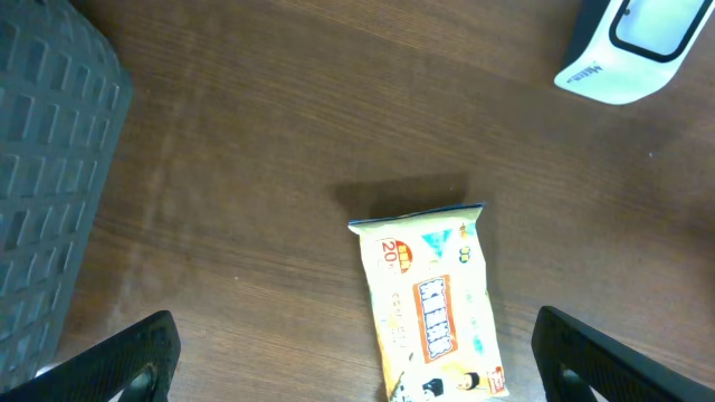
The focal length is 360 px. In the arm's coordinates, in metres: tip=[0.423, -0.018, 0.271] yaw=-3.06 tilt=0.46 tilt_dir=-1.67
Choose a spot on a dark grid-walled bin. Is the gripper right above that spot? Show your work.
Dark grid-walled bin: pixel (65, 85)
Where the gripper would land: (333, 232)
Error right in the picture ≈ -0.181 m
Error up in the picture ≈ 0.107 m
Picture right, in the arm's axes = (cos(yaw), sin(yaw)) = (cos(-3.06), sin(-3.06)) = (-0.997, -0.082)
Picture up, in the arm's axes = (-sin(yaw), cos(yaw)) = (0.082, -0.997)
Move = error right × picture right + error up × picture up = -0.181 × (-0.997, -0.082) + 0.107 × (0.082, -0.997) = (0.189, -0.092) m
Target = tip + move = (0.423, -0.018) + (0.189, -0.092) = (0.612, -0.110) m
Distance to move = √(0.189² + (-0.092)²) = 0.210 m
Lined up (within 0.02 m)? 0.210 ≥ 0.02, so no
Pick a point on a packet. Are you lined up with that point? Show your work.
Packet: pixel (420, 250)
Where the gripper would land: (333, 232)
Error right in the picture ≈ 0.081 m
Error up in the picture ≈ -0.014 m
Picture right, in the arm's axes = (cos(yaw), sin(yaw)) = (cos(-3.06), sin(-3.06)) = (-0.997, -0.082)
Picture up, in the arm's axes = (-sin(yaw), cos(yaw)) = (0.082, -0.997)
Move = error right × picture right + error up × picture up = 0.081 × (-0.997, -0.082) + (-0.014) × (0.082, -0.997) = (-0.082, 0.007) m
Target = tip + move = (0.423, -0.018) + (-0.082, 0.007) = (0.341, -0.011) m
Distance to move = √((-0.082)² + 0.007²) = 0.082 m
Lined up (within 0.02 m)? 0.082 ≥ 0.02, so no
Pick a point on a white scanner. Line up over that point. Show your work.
White scanner: pixel (634, 37)
Where the gripper would land: (333, 232)
Error right in the picture ≈ 0.268 m
Error up in the picture ≈ 0.184 m
Picture right, in the arm's axes = (cos(yaw), sin(yaw)) = (cos(-3.06), sin(-3.06)) = (-0.997, -0.082)
Picture up, in the arm's axes = (-sin(yaw), cos(yaw)) = (0.082, -0.997)
Move = error right × picture right + error up × picture up = 0.268 × (-0.997, -0.082) + 0.184 × (0.082, -0.997) = (-0.252, -0.205) m
Target = tip + move = (0.423, -0.018) + (-0.252, -0.205) = (0.171, -0.223) m
Distance to move = √((-0.252)² + (-0.205)²) = 0.325 m
Lined up before moving (within 0.02 m)? 0.325 ≥ 0.02, so no
